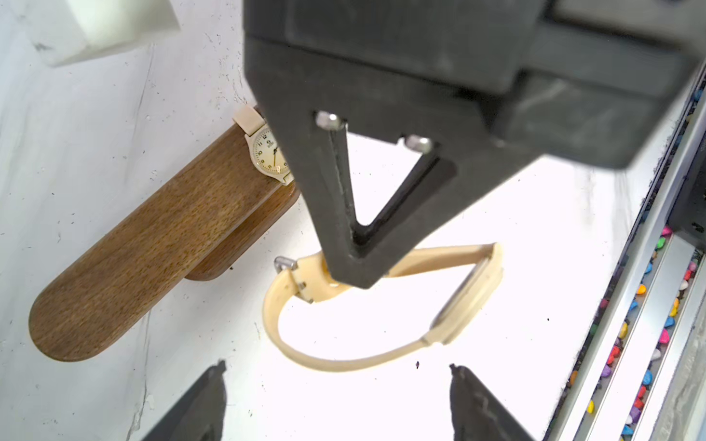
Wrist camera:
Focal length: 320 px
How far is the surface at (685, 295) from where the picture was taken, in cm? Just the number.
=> 30.1
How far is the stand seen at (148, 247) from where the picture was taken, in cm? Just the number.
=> 19.8
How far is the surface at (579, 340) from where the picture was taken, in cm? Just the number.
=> 28.5
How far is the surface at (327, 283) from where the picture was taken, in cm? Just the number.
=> 12.5
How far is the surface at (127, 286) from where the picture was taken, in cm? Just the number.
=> 19.5
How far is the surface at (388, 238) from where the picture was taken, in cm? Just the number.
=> 9.9
